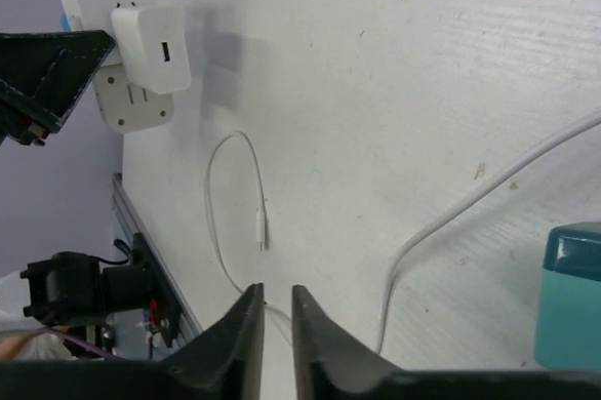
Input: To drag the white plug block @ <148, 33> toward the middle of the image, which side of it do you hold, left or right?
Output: right
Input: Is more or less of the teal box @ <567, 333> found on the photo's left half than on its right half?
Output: less
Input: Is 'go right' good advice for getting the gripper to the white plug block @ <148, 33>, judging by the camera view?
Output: no
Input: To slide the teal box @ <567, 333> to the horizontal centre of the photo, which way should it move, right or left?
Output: left
